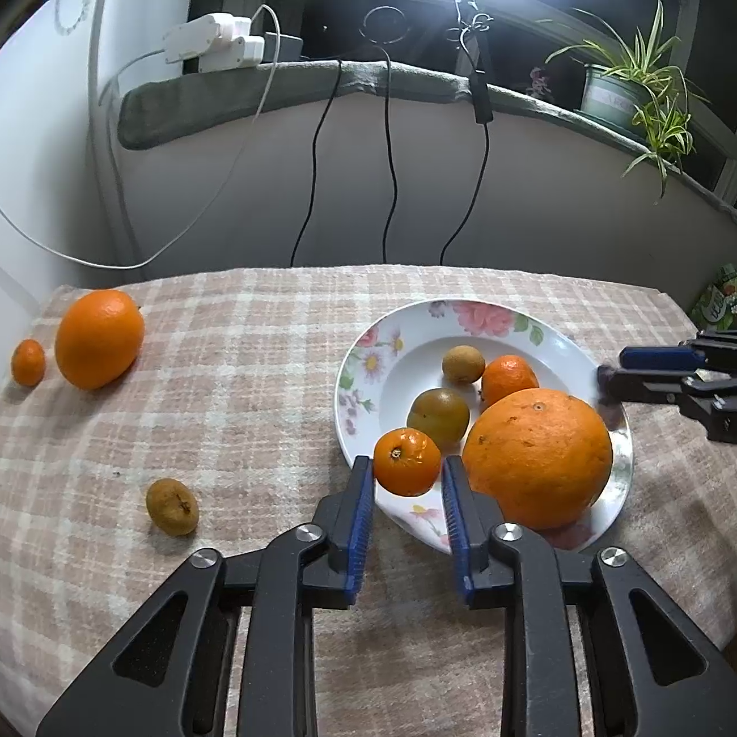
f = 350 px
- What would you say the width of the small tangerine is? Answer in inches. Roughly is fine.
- 1 inch
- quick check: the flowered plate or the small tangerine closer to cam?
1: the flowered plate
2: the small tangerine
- 2
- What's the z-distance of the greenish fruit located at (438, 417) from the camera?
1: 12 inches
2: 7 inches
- 2
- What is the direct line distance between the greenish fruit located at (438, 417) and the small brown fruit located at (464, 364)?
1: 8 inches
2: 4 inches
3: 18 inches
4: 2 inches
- 4
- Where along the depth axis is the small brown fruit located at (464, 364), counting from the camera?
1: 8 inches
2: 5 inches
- 1
